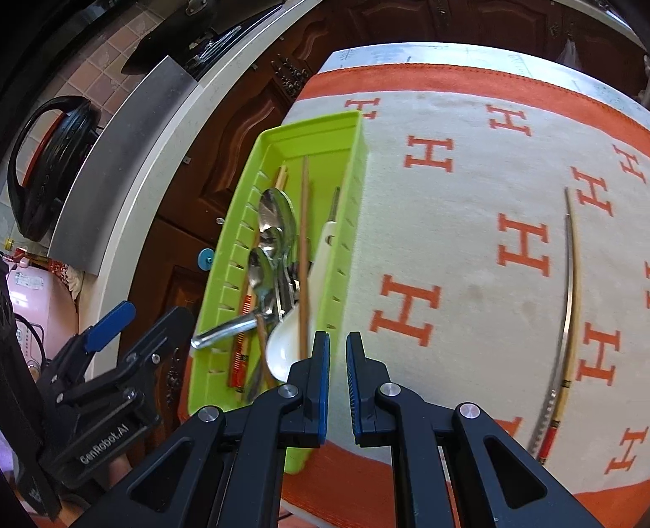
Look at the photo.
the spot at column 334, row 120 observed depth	22.1 centimetres
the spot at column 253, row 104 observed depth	41.1 centimetres
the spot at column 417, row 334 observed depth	17.2 centimetres
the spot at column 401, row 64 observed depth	27.8 centimetres
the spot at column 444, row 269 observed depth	17.9 centimetres
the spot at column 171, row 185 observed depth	31.0 centimetres
